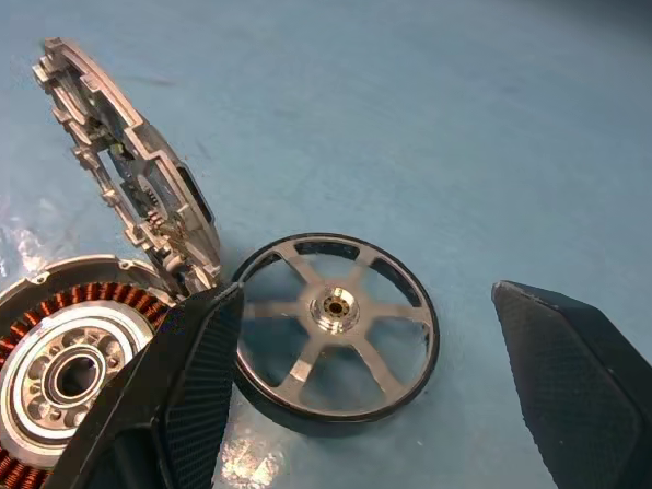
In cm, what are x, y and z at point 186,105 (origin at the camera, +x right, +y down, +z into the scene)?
(-8.8, -8.8, 27.1)

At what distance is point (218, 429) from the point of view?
8.0 centimetres

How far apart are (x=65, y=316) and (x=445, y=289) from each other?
16.6 cm

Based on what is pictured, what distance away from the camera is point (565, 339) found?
0.242 feet

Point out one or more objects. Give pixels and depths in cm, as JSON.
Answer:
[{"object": "spoked rotor", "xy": [334, 347], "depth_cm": 19.0}, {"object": "lid", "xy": [126, 184], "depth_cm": 14.0}]

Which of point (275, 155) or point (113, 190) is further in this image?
point (275, 155)

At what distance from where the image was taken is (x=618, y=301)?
0.21 m

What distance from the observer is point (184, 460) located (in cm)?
6.4

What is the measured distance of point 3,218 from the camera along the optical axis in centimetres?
22.8

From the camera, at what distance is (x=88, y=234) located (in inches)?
8.75

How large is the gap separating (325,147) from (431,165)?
0.06 meters

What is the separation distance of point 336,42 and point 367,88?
0.173ft

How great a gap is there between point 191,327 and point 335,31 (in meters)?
0.29

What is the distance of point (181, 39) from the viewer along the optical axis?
305mm

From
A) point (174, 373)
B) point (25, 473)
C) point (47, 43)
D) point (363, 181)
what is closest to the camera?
point (174, 373)

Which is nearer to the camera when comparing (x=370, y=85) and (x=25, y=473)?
(x=25, y=473)

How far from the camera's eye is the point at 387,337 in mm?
192

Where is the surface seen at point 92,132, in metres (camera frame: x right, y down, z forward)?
(-0.072, -0.035, 0.132)
